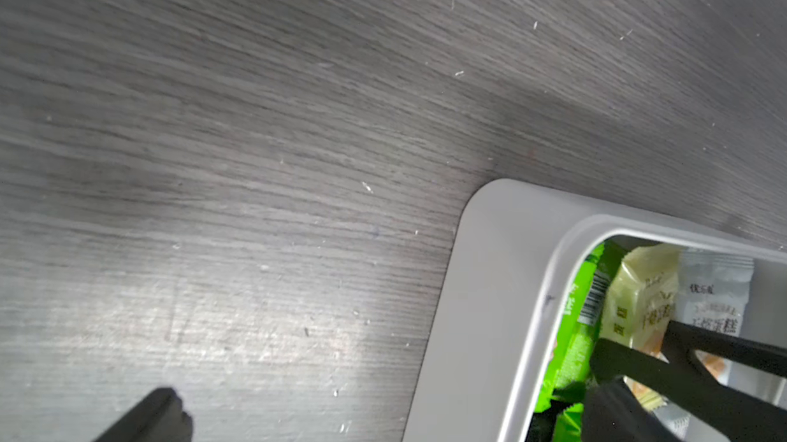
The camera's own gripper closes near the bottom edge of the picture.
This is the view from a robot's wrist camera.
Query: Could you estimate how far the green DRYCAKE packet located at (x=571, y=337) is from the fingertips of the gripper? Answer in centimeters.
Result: 12.9 centimeters.
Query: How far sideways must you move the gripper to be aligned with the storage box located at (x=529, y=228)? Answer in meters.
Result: Right: 0.058 meters.
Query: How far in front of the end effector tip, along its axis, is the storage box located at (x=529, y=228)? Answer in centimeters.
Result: 6.9 centimeters.
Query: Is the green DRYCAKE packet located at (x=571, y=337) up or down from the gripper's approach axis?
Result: Down.
